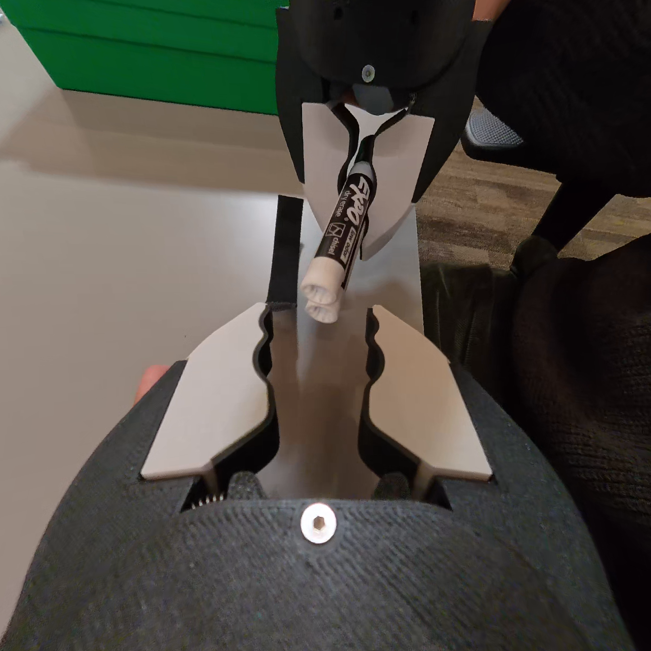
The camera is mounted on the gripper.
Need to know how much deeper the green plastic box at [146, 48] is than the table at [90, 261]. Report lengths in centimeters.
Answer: 6.2 cm
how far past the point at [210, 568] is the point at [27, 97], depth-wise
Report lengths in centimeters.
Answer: 25.6 cm
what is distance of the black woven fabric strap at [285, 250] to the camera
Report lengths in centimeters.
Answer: 23.7 cm
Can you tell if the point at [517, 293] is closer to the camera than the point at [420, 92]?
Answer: no
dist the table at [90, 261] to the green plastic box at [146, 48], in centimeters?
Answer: 22.7 cm
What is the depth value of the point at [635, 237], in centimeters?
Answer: 144.1 cm
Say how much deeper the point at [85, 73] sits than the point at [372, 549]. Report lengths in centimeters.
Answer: 25.2 cm
